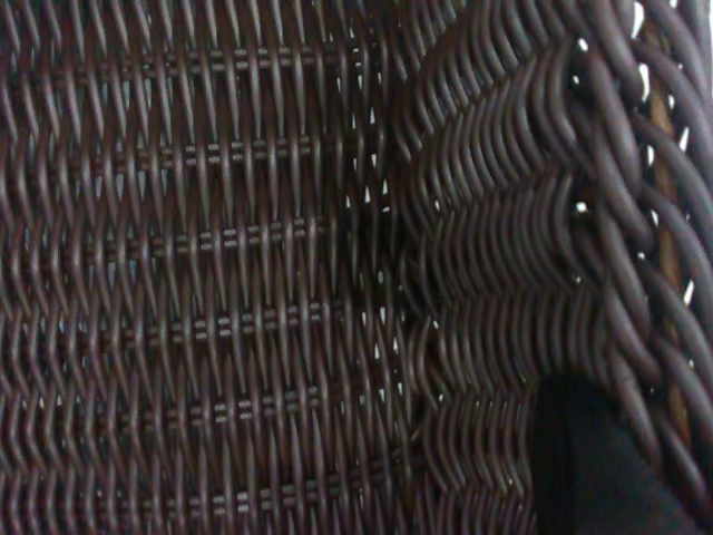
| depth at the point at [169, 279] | 19 centimeters. |
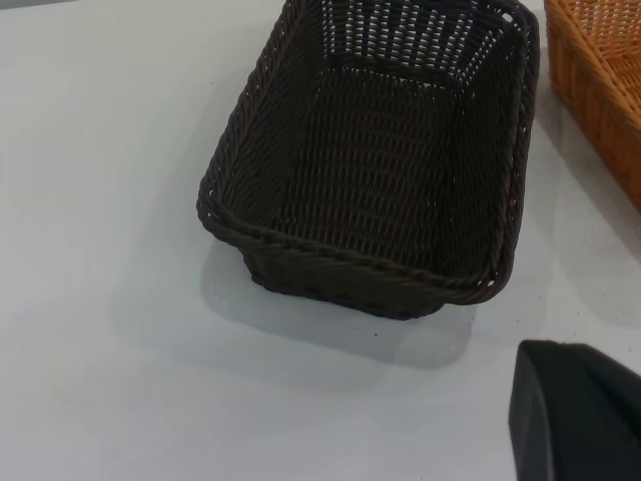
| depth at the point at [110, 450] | 40 centimeters. |
